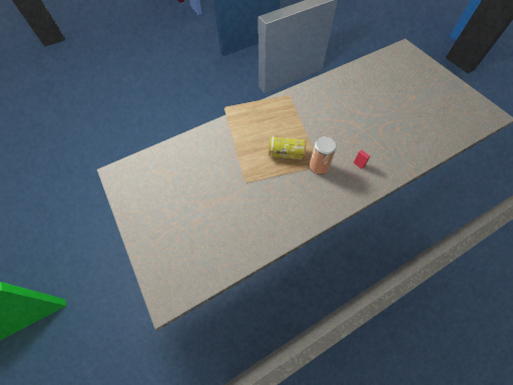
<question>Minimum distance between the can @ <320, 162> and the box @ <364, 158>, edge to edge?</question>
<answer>approximately 8.8 cm</answer>
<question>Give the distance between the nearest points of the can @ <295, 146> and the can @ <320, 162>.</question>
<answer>approximately 2.2 cm</answer>
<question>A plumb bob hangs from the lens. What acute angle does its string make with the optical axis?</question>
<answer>approximately 29°</answer>
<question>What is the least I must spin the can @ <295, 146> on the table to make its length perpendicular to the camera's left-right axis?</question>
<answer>approximately 82°</answer>
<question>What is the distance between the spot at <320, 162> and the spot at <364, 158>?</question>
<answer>approximately 15.3 cm</answer>
